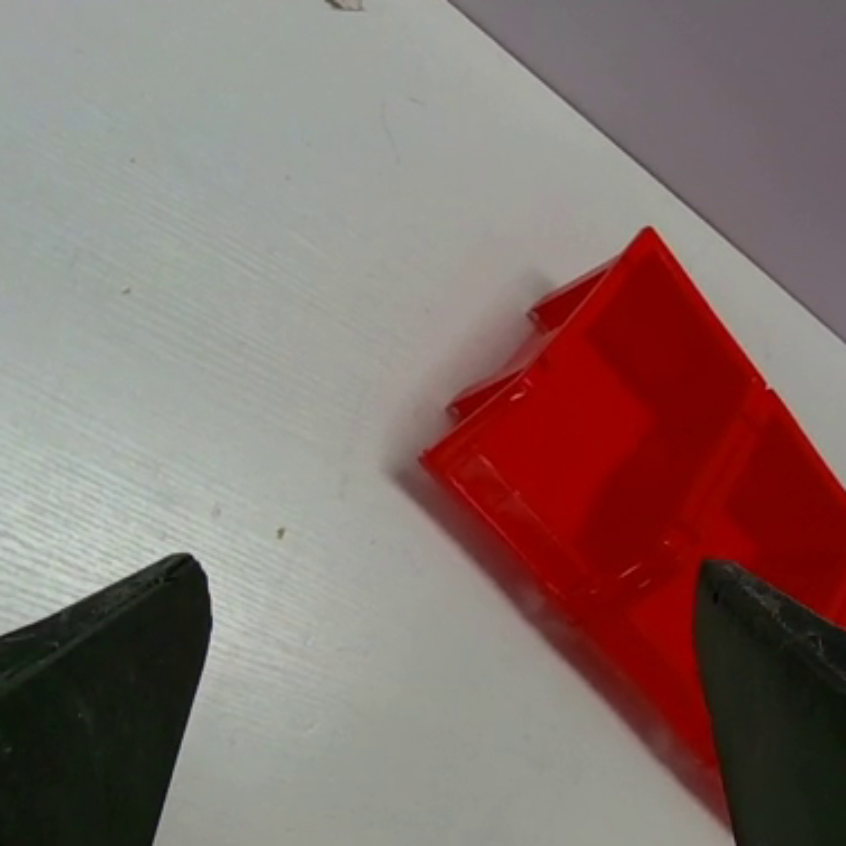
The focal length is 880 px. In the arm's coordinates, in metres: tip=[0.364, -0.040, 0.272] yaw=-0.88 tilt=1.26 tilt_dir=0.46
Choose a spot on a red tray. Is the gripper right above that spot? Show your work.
Red tray: at (632, 453)
Where the gripper would land: (84, 674)
Gap right in the picture ~ 0.294 m
Gap up in the picture ~ 0.150 m
Picture right, in the arm's axes = (cos(yaw), sin(yaw)) = (cos(-0.88), sin(-0.88)) = (0.637, -0.771)
Picture up, in the arm's axes = (-sin(yaw), cos(yaw)) = (0.771, 0.637)
Move = gap right * picture right + gap up * picture up = 0.294 * (0.637, -0.771) + 0.150 * (0.771, 0.637) = (0.303, -0.131) m
New position = tip + move = (0.364, -0.040) + (0.303, -0.131) = (0.667, -0.171) m
Length of the move = sqrt(0.303**2 + (-0.131)**2) = 0.330 m
Lined up (within 0.02 m)? 0.330 >= 0.02, so no
